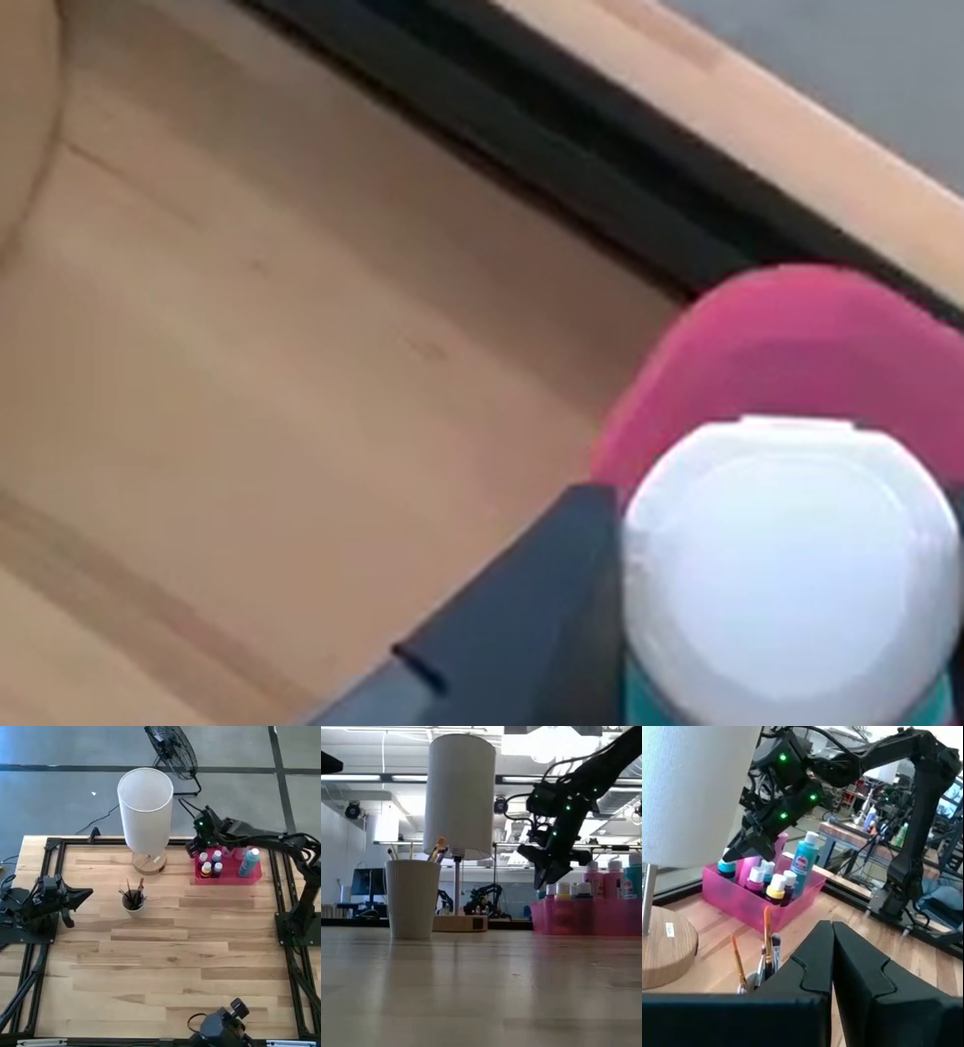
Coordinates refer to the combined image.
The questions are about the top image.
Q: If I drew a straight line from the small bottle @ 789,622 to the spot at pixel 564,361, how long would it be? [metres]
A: ~0.125 m
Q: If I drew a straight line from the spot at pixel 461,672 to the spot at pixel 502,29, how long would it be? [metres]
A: ~0.156 m
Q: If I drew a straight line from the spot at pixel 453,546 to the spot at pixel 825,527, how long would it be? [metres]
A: ~0.121 m
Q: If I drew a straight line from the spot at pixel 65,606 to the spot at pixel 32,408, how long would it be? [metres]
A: ~0.032 m
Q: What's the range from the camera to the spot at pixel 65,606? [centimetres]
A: ~21.2 cm
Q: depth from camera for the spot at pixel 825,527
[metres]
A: ~0.093 m
